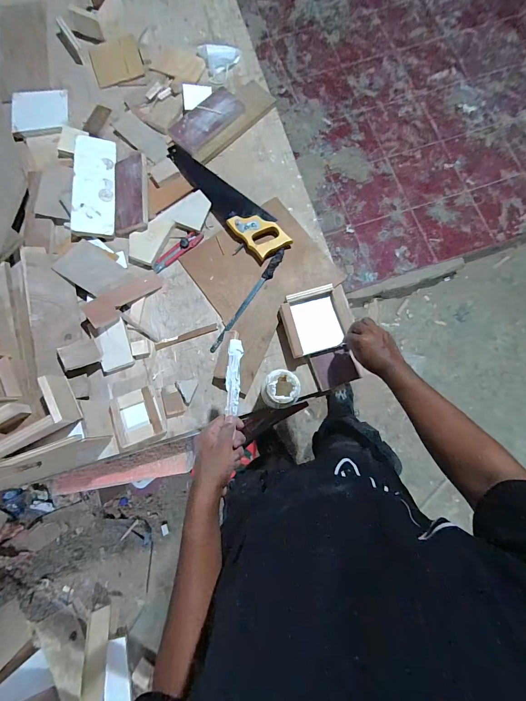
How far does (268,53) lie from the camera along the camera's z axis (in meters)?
1.622

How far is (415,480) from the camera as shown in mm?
1333

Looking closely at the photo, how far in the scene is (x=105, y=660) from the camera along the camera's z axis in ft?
3.703

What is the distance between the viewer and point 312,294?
71.6cm

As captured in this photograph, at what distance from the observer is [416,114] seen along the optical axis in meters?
1.536

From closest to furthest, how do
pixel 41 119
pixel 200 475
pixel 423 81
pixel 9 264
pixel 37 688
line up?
1. pixel 200 475
2. pixel 9 264
3. pixel 41 119
4. pixel 37 688
5. pixel 423 81

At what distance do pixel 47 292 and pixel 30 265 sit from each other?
0.078 metres

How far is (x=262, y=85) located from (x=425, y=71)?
1226 mm

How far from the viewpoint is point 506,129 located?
4.836 feet

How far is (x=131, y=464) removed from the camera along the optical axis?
0.760 metres

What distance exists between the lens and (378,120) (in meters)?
1.520

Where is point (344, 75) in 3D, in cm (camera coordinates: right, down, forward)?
(41.9, -142.3, 158.5)

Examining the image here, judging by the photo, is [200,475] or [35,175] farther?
[35,175]

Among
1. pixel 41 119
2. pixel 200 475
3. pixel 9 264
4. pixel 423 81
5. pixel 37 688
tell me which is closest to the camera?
pixel 200 475

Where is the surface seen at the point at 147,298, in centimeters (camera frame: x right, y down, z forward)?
(-28.6, -12.7, 75.8)

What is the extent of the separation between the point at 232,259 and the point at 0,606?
1.527 m

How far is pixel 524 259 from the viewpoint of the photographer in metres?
1.455

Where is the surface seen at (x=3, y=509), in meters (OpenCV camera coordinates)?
(-1.038, 0.637, 1.227)

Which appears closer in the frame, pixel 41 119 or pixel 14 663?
pixel 41 119

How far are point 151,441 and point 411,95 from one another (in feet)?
6.481

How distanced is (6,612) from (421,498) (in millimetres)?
1673

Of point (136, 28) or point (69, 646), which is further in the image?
point (69, 646)

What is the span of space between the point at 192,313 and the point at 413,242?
114.4 cm
